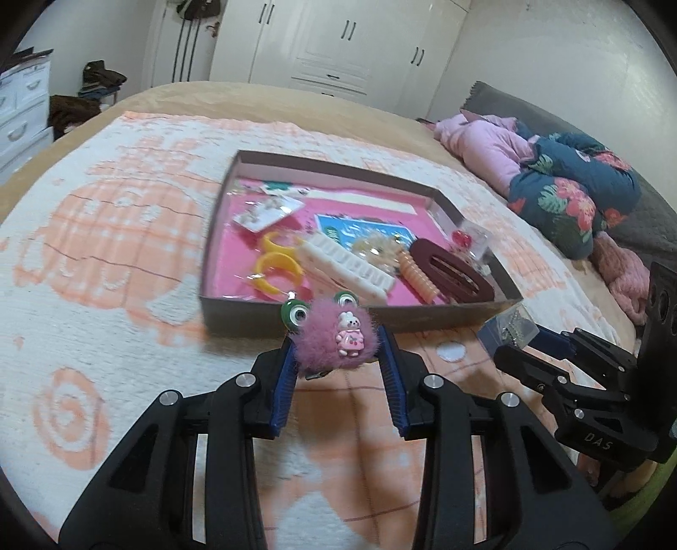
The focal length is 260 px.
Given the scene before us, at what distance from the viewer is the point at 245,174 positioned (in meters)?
0.299

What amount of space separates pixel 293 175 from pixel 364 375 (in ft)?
0.851

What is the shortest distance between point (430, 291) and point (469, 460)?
0.197 metres

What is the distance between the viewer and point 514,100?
4.411 feet

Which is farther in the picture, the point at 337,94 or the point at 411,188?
the point at 337,94

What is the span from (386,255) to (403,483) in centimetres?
17.9

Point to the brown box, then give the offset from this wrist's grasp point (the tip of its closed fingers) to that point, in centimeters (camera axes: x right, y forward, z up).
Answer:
(237, 315), offset (-5.9, 1.3, 0.8)

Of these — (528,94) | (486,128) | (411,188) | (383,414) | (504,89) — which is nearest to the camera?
(383,414)

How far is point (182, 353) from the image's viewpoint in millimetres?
134

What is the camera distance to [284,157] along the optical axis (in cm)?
30.3

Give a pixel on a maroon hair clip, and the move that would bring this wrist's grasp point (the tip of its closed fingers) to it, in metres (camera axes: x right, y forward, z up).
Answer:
(453, 271), offset (0.117, 0.116, 0.033)

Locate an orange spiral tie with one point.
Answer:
(417,277)

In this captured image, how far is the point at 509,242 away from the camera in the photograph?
0.431m

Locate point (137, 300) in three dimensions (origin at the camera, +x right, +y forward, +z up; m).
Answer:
(-0.144, 0.145, -0.022)

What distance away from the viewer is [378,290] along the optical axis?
0.584 ft

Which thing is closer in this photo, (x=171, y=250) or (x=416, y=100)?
(x=171, y=250)

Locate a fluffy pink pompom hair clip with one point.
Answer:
[334,339]

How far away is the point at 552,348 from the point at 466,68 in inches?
118.03

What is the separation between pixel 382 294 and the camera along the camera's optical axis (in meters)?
0.177

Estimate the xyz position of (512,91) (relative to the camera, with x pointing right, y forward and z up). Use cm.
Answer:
(148.4, 145.1, 152.4)

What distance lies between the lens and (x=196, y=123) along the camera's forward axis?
0.429 m
